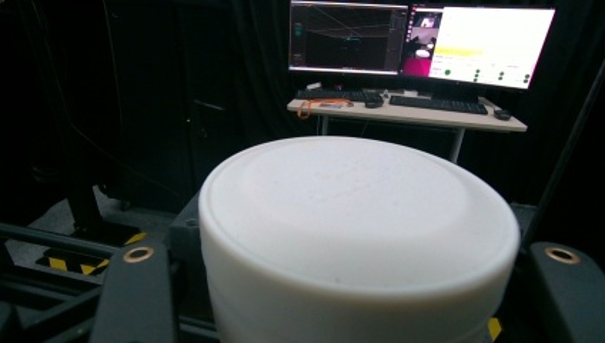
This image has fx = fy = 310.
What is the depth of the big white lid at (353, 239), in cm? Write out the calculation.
True span ≈ 6.9 cm
Edges: (201, 239), (518, 239)
Span in pixels = 518 - 201 = 317 px
Distance from the camera = focal length * true span / span in pixels = 310 * 6.9 / 317 = 6.7 cm
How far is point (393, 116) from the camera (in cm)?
133.3
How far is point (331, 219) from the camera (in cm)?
7.0
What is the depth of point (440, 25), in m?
1.475
